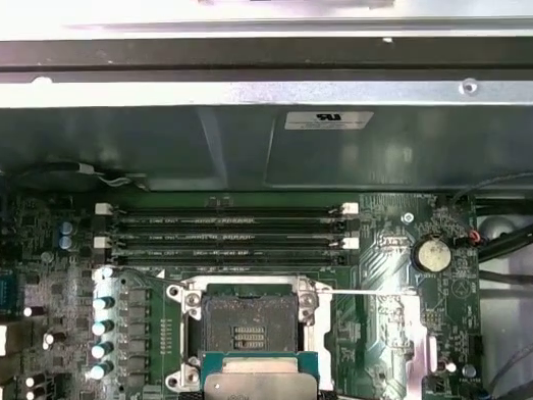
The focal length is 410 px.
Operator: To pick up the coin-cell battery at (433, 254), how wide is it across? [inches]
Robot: 0.9 in
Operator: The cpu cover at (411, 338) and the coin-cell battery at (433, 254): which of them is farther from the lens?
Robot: the coin-cell battery
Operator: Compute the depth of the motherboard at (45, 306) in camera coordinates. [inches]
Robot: 10.0 in
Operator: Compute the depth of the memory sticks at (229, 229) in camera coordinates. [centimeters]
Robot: 25.4 cm
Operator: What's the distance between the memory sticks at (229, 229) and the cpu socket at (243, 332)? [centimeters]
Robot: 6.4 cm
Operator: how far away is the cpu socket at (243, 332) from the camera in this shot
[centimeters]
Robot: 24.7 cm
